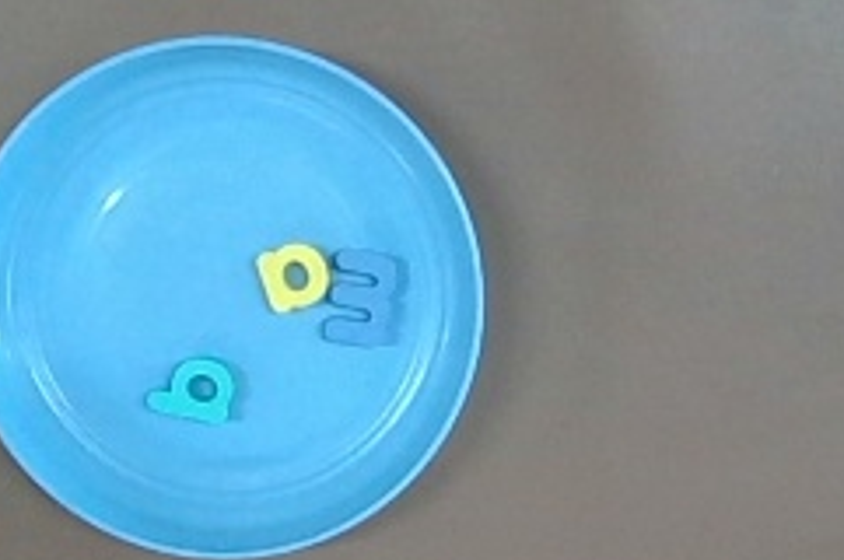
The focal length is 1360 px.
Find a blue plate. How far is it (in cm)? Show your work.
Position in the image: (222, 253)
Endpoints: (220, 36), (220, 558)
Size in pixels = 558 - 36 = 522 px
True size: about 19.9 cm
Depth = focal length * true size / size in pixels = 1360 * 19.9 / 522 = 51.8 cm
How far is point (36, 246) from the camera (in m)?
0.523
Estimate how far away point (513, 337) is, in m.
0.538
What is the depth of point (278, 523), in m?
0.533
